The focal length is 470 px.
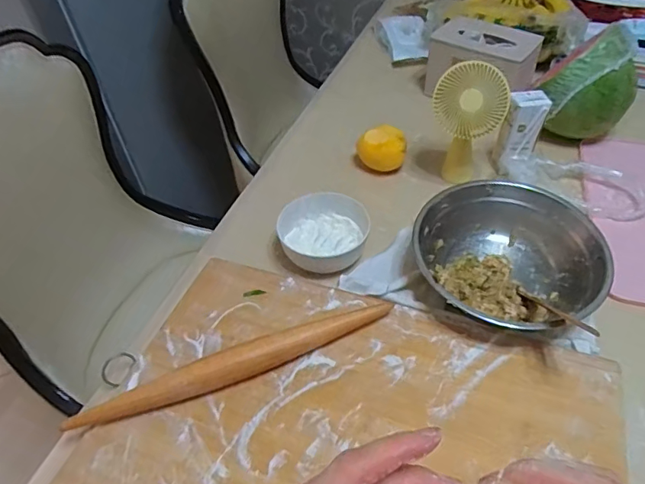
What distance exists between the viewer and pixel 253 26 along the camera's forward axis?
1135 mm

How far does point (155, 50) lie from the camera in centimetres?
113.4

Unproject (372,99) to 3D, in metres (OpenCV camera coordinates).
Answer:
(0.097, -0.276, 0.914)

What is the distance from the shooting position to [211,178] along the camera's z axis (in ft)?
4.563

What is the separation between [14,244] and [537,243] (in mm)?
751

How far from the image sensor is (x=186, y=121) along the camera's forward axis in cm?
126.9

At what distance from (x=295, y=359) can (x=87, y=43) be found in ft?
2.773

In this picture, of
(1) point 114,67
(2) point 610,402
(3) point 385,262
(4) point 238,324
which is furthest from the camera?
(1) point 114,67

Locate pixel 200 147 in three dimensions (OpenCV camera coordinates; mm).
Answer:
(-332, -258, 1329)

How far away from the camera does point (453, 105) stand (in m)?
0.594

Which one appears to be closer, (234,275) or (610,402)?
(610,402)

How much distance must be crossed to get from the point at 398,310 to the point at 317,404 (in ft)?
0.435

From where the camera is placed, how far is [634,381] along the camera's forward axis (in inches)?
17.91

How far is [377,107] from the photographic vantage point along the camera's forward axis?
0.913m

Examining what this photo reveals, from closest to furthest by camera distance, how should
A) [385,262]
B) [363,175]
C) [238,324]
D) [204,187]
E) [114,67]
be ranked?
[238,324]
[385,262]
[363,175]
[114,67]
[204,187]

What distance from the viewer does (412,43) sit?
37.69 inches

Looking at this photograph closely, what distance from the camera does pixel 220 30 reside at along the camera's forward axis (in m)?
1.071

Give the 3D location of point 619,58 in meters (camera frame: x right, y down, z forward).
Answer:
(0.419, -0.259, 0.638)

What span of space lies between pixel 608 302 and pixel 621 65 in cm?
35.2

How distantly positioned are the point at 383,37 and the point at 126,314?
2.514ft

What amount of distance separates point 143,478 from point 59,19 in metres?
0.853

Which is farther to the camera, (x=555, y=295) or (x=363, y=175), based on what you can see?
(x=363, y=175)

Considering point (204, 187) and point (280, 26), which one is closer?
point (280, 26)
